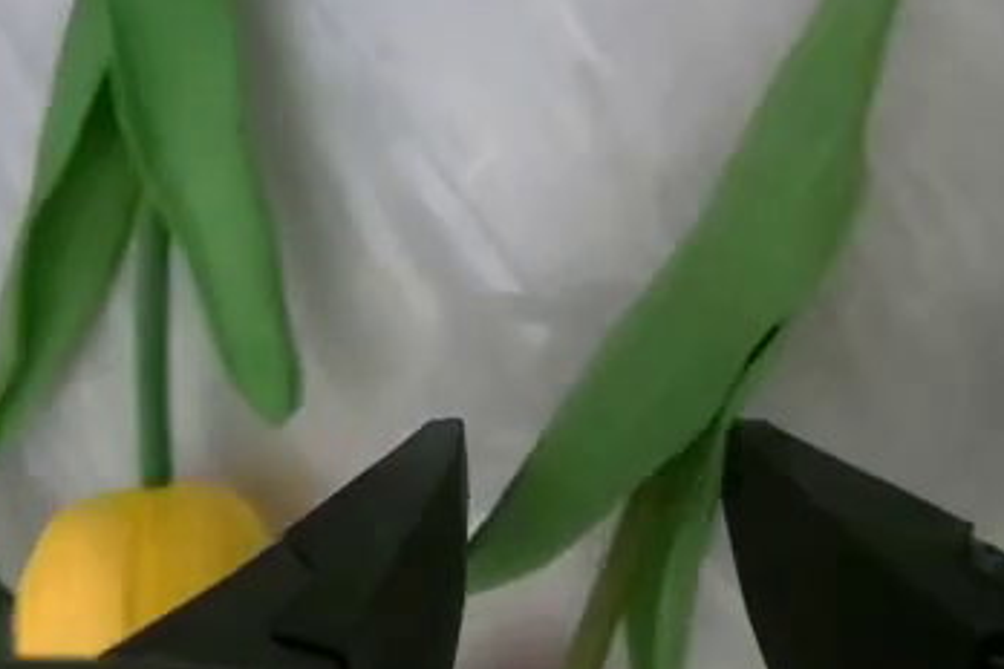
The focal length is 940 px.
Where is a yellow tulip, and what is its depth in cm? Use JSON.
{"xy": [139, 546], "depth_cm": 11.9}
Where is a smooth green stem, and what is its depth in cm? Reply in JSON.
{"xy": [151, 240], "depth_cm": 13.4}
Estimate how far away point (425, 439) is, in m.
0.098
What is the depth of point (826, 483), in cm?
8.6
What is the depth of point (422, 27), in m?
0.128
